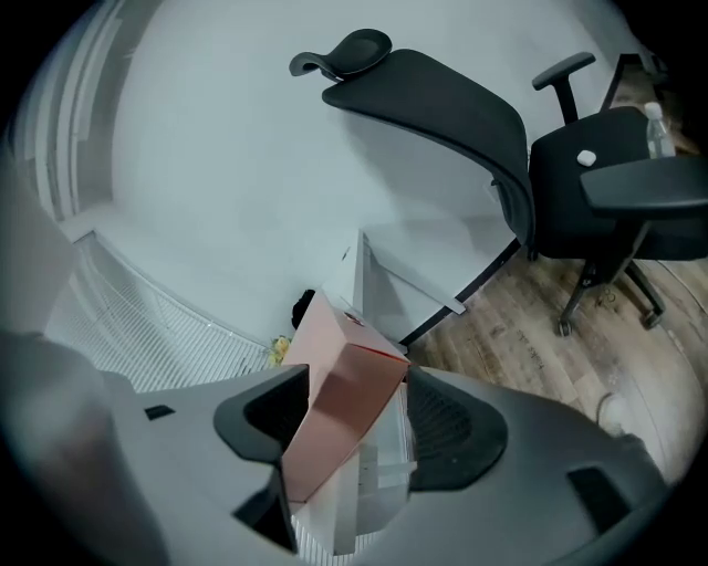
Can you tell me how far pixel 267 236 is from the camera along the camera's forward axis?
2.334ft

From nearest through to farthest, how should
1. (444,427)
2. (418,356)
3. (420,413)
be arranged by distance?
(444,427)
(420,413)
(418,356)

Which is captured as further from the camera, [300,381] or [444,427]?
[300,381]

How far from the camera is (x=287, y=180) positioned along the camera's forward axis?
580mm

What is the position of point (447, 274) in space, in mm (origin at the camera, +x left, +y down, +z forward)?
(-470, -41, 795)

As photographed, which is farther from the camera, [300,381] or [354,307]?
[354,307]

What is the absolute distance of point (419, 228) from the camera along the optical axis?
673mm

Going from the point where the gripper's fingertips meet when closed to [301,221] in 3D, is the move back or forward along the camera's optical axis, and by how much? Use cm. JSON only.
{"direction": "forward", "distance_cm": 56.8}

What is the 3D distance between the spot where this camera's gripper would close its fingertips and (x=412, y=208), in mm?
676

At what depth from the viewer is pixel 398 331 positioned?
102.5cm

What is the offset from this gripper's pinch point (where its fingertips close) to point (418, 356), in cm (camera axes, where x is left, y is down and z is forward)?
(-40.3, 41.3, 86.1)

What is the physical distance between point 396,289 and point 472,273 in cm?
42.4

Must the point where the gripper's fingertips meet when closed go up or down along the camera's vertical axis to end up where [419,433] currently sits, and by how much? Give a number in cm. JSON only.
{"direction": "down", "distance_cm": 4.2}

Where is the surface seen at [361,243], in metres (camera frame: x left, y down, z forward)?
(-0.019, -0.134, 0.567)

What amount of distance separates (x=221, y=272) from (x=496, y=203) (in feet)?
4.816

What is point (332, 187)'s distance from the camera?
596 millimetres

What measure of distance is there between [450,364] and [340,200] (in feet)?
3.137

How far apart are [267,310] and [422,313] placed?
882 millimetres

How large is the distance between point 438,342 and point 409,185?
2.783 feet

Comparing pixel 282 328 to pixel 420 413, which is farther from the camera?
pixel 282 328

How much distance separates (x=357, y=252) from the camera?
0.501m

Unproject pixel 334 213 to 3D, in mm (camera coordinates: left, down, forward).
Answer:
(86, -282, 655)

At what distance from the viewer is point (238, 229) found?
0.690 metres

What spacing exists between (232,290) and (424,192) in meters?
1.056

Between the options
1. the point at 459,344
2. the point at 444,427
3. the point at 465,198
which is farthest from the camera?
the point at 459,344

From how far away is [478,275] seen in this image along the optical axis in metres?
0.784

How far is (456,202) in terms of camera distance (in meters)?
0.602
